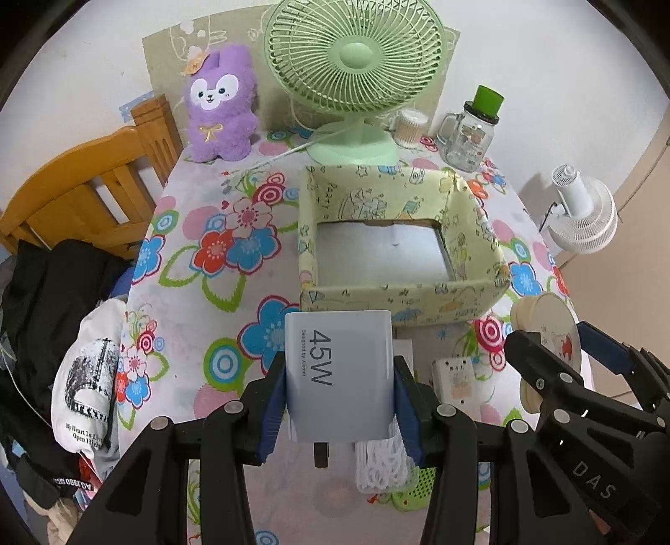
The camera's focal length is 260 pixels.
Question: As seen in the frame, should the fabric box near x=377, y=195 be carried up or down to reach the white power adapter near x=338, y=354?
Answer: down

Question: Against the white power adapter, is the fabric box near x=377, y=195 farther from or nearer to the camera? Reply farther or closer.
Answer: farther

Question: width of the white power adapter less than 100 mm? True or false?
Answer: True.

